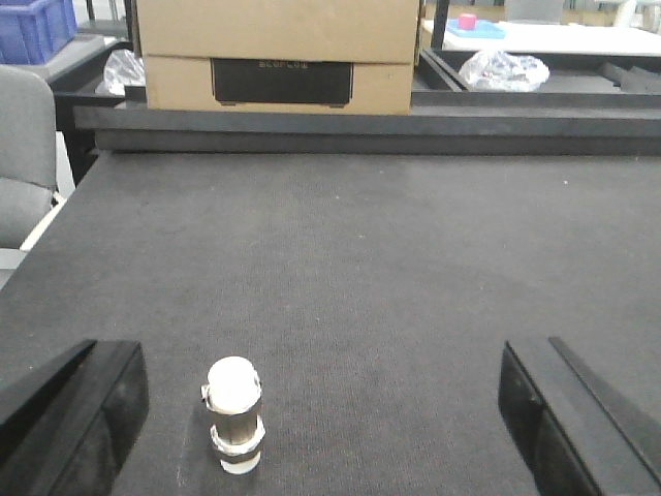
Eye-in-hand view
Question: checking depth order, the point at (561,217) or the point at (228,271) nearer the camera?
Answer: The point at (228,271) is closer to the camera.

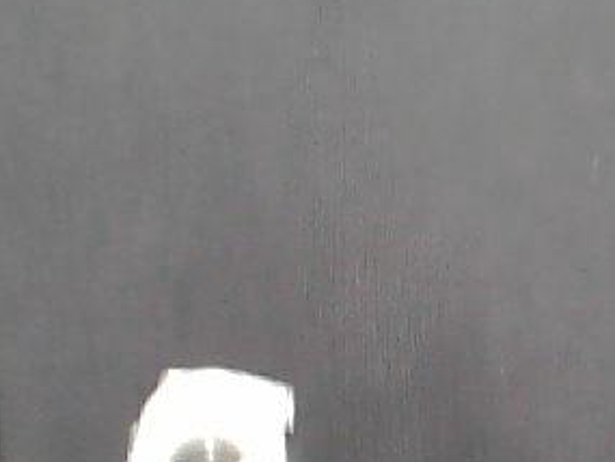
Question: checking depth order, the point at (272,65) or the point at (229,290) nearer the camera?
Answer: The point at (229,290) is closer to the camera.

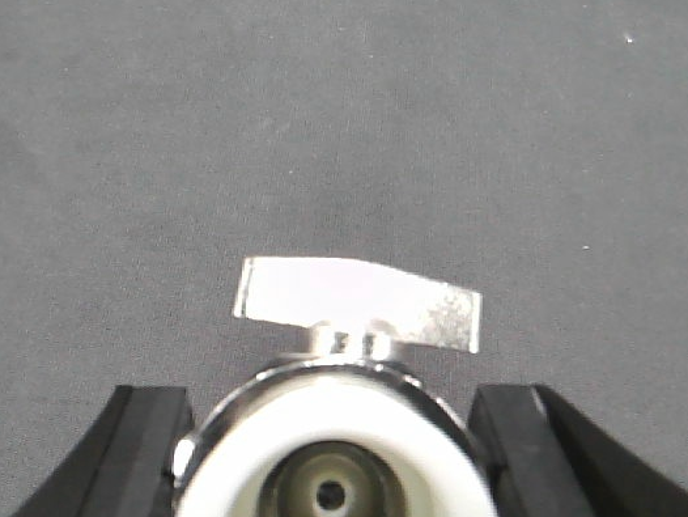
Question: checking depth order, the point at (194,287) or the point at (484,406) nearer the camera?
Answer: The point at (484,406) is closer to the camera.

